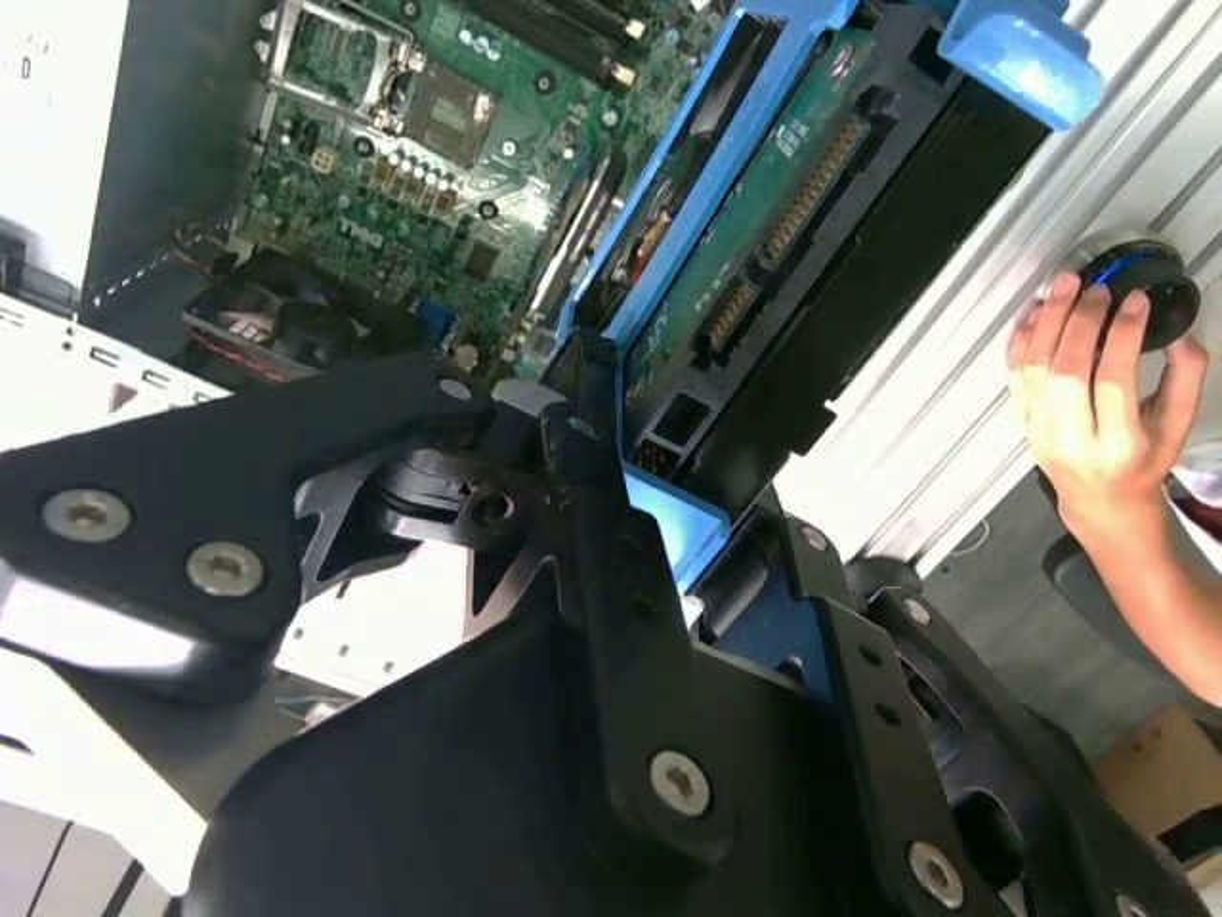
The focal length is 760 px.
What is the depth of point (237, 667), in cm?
6.3
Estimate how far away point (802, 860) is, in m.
0.070
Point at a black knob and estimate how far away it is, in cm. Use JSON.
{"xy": [1171, 306], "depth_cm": 41.7}
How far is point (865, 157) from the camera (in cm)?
10.8
